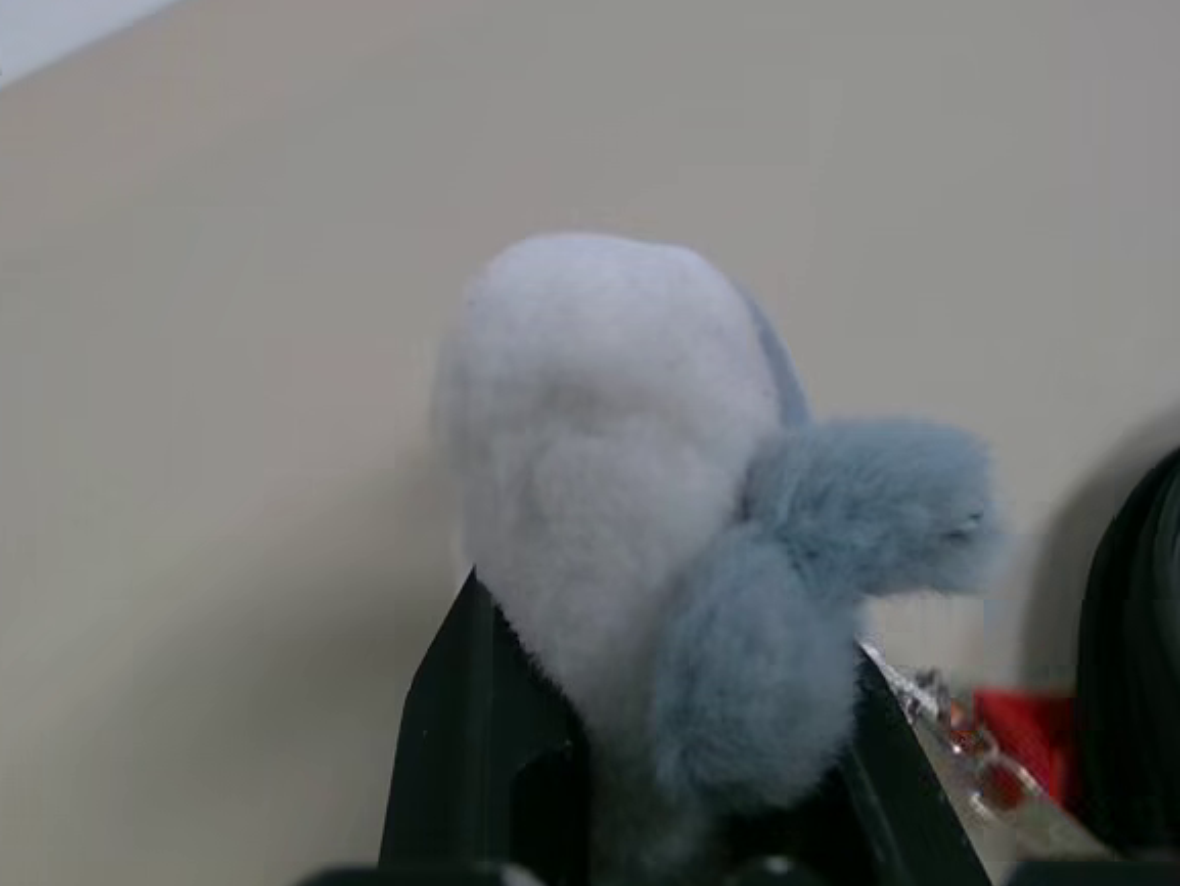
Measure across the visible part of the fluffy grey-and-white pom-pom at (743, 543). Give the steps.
Physical size ~ 5.0 cm
Endpoints: (626, 240), (829, 765)
Size in pixels = sqrt((829 - 626)**2 + (765 - 240)**2) = 563 px
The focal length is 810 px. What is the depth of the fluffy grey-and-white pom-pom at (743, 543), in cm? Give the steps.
Distance = focal length * physical size / size in pixels = 810 * 5.0 / 563 = 7.2 cm
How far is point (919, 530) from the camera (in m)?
0.062
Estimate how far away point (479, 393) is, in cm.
7.7
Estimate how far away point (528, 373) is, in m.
0.074
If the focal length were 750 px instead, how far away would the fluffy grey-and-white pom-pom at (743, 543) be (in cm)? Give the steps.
Distance = focal length * physical size / size in pixels = 750 * 5.0 / 563 = 6.7 cm
